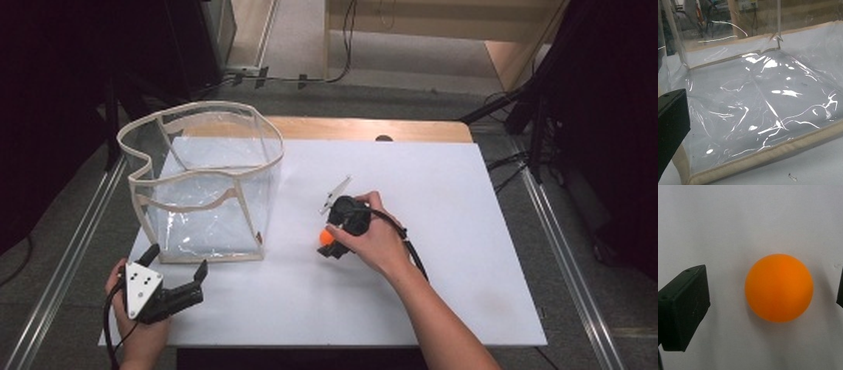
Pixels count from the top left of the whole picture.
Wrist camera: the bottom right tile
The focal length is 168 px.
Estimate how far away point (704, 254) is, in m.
0.13
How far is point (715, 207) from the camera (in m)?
0.13
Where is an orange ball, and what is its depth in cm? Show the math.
Pixel: (778, 287)
Edge pixels: (744, 288), (813, 288)
Size in the image = 813 − 744 = 69 px
Real size ≈ 3.9 cm
Depth = focal length × real size ÷ size in the image = 168 × 3.9 ÷ 69 = 9.5 cm
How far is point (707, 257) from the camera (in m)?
0.13
